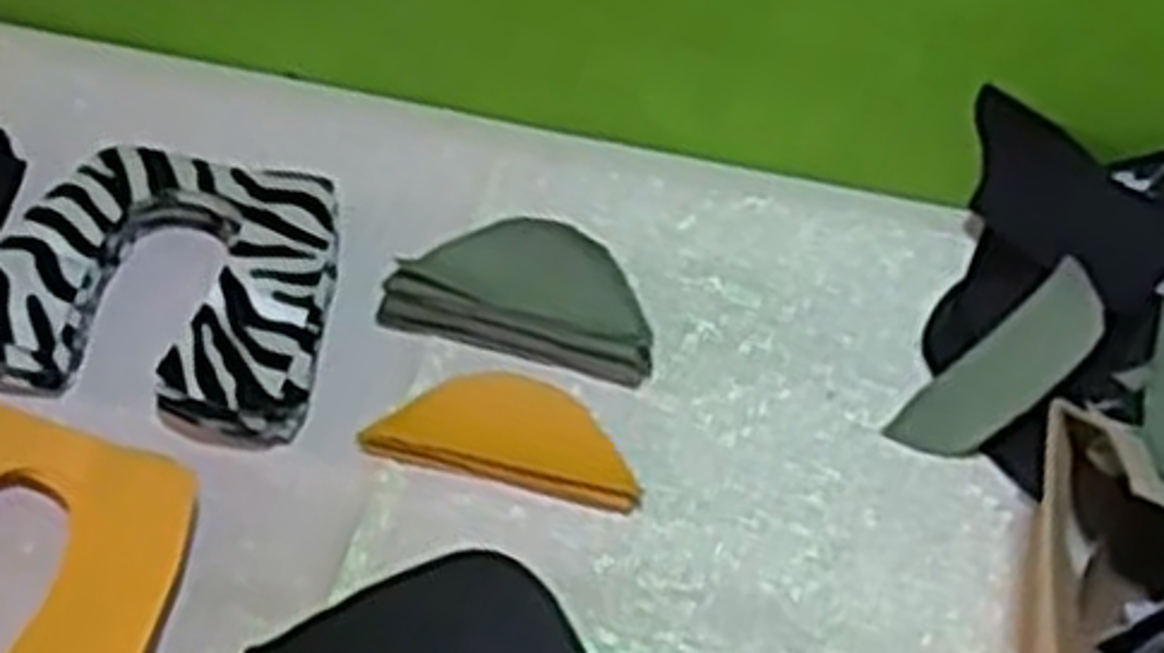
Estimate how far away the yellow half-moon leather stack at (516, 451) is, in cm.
68.4
